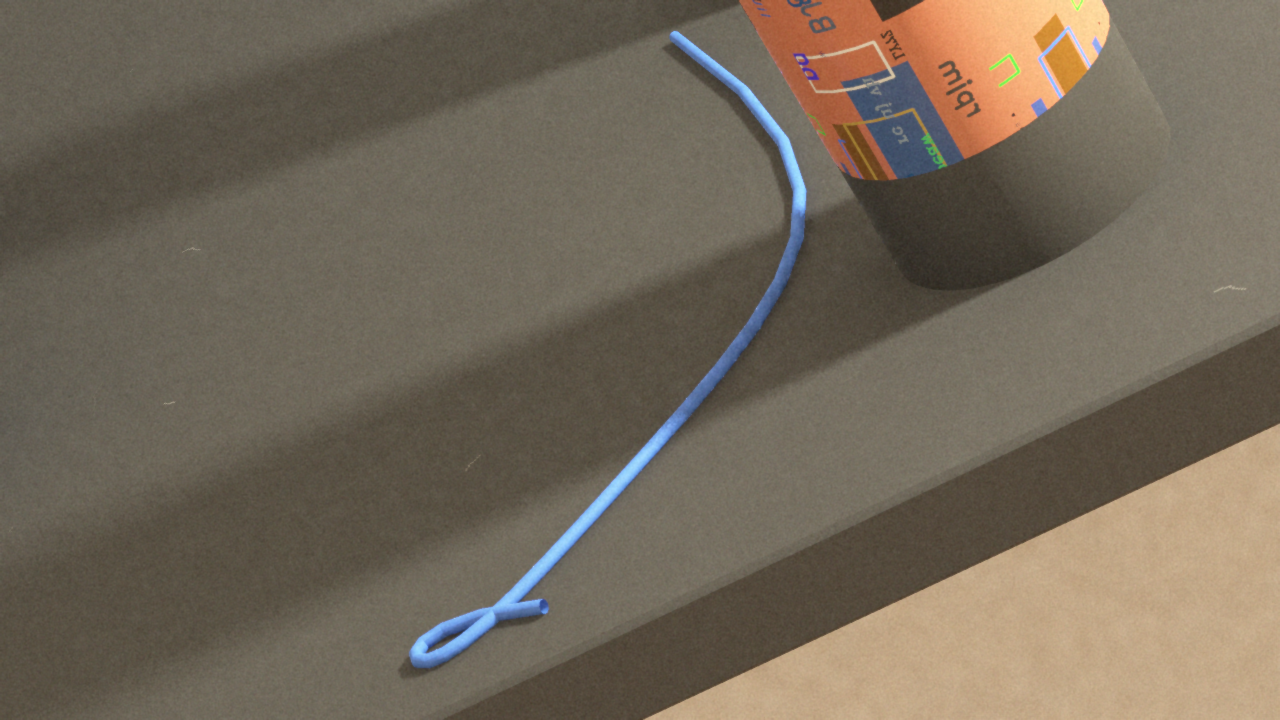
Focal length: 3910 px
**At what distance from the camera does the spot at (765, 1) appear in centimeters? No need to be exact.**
It's roughly 107 cm from the lens.

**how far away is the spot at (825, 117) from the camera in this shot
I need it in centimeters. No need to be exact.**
About 109 cm from the camera.

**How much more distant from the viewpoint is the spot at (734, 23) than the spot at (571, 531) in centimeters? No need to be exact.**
24 cm farther.

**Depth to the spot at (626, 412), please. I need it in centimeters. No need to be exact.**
Approximately 115 cm.

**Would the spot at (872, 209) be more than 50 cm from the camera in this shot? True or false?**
true

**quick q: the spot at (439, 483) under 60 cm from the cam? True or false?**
false

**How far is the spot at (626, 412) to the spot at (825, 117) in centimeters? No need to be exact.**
The distance is about 12 cm.

